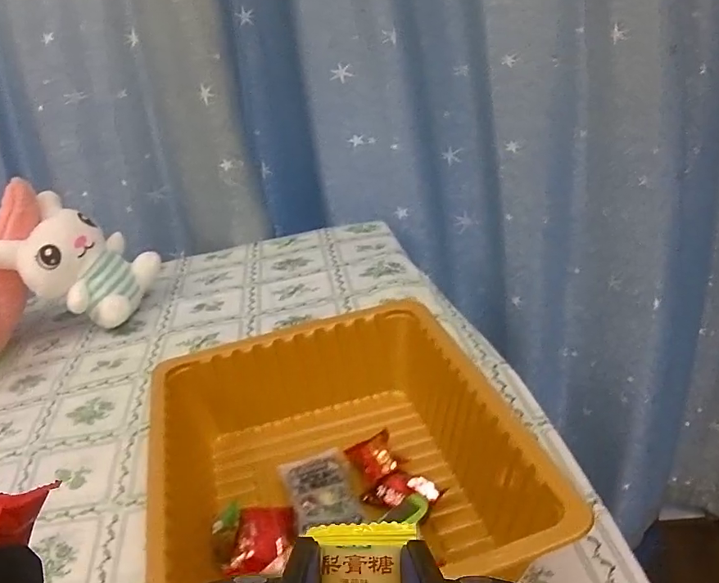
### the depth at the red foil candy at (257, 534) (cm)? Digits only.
31.4

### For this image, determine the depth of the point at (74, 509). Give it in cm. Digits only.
39.2

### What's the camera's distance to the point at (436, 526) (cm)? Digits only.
33.8

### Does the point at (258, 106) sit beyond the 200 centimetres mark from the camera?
No

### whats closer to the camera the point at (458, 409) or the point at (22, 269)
point at (458, 409)

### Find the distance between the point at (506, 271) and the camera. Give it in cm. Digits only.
92.7

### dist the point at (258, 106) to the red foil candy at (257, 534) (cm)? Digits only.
66.6

